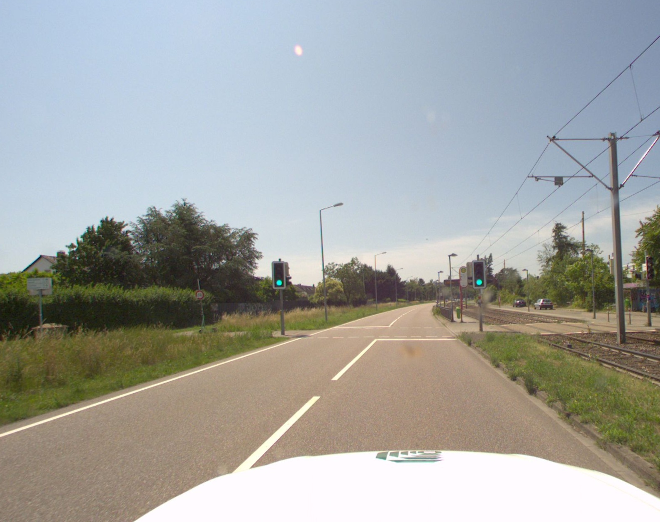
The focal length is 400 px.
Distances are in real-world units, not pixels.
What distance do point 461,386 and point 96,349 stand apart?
805 cm

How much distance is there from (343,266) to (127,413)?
72.8 m

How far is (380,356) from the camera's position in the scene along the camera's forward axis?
35.5 feet

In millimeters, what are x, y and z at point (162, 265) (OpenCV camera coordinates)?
(-14500, 633, 39760)

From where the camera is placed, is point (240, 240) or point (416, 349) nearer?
point (416, 349)

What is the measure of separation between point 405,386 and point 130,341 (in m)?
8.10

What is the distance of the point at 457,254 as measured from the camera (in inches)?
1030

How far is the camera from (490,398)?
18.6ft

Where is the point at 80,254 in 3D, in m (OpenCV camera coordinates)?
(-21.57, -0.30, 40.86)

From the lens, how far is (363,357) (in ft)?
35.6

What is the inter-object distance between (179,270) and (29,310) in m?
13.7

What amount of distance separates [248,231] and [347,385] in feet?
133

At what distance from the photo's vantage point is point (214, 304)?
39.2 meters

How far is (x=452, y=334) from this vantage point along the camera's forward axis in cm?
1763

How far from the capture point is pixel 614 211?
1271cm

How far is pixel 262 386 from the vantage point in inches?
301

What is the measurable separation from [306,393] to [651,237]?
30858 millimetres

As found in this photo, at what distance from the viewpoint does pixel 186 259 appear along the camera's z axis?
40882 mm

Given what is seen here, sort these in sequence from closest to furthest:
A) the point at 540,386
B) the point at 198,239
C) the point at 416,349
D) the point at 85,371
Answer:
the point at 540,386 < the point at 85,371 < the point at 416,349 < the point at 198,239

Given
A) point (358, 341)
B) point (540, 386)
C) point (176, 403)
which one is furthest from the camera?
point (358, 341)

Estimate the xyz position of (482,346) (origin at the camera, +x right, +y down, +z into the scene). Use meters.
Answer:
(4.53, 2.46, 11.10)

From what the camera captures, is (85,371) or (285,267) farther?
(285,267)
